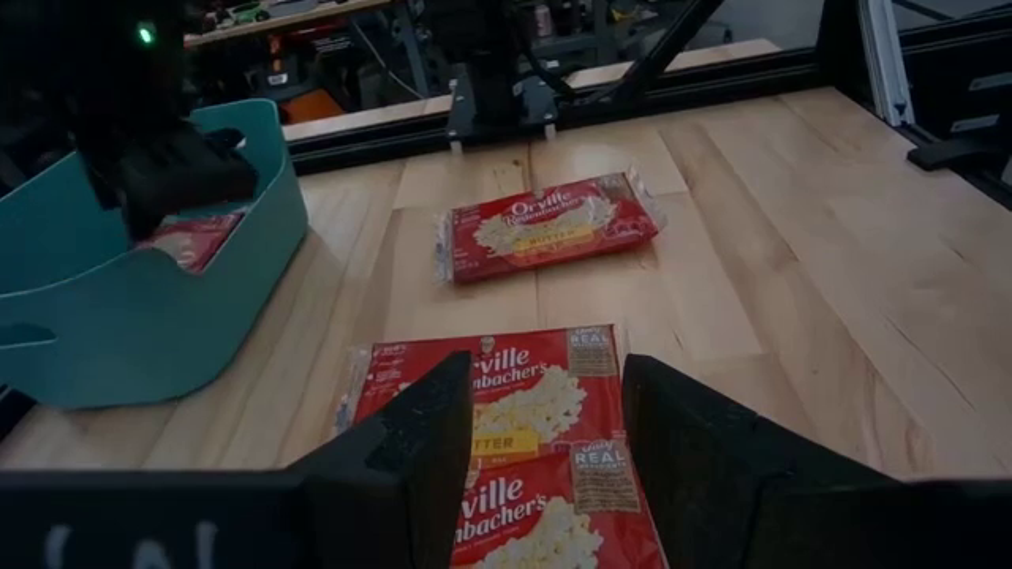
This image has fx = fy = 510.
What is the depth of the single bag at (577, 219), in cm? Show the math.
Real size ≈ 18.8 cm
Opposite edges: (436, 251), (654, 203)
Size in pixels = √((654 − 436)² + (251 − 203)²) = 223 px
Distance from the camera = focal length × real size ÷ size in pixels = 510 × 18.8 ÷ 223 = 43.0 cm
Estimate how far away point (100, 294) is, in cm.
28.8
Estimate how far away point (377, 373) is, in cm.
32.2
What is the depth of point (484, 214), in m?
0.444
